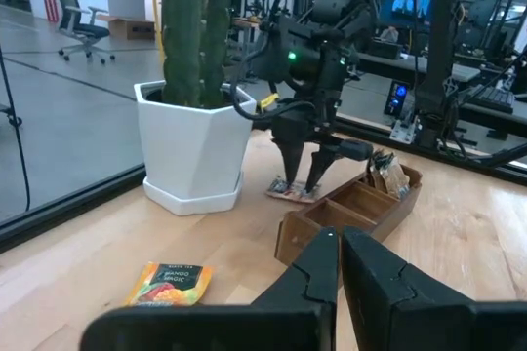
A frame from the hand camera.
- how far left right up down to get on the small packet at pixel <171, 286>
I need it in centimeters.
- 13 cm left; 13 cm down
- How far does the hand have to reach forward to get level with the small packet at pixel <171, 286>, in centimeters?
- 14 cm
